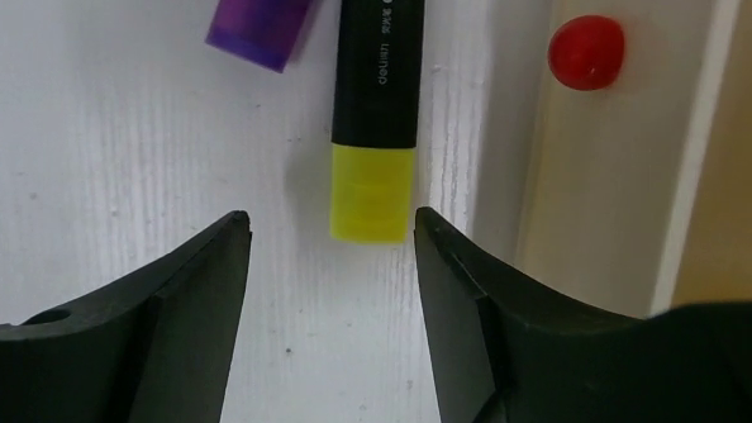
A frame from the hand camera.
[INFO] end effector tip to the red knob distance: 82 mm
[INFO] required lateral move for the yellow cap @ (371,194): Right
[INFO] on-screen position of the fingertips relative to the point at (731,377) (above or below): Above
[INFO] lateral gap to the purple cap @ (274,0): 17 mm to the left
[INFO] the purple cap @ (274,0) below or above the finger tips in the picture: Above
